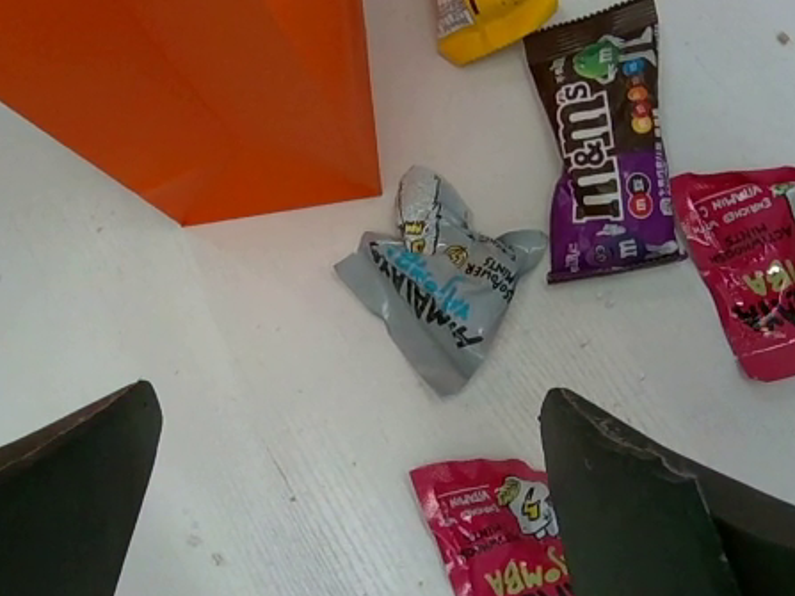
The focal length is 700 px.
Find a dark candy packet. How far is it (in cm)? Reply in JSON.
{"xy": [593, 66], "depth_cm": 33.0}
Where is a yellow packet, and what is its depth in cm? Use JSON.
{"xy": [489, 4], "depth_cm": 33.8}
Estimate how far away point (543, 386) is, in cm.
32.9
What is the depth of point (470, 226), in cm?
34.0
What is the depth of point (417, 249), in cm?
33.0
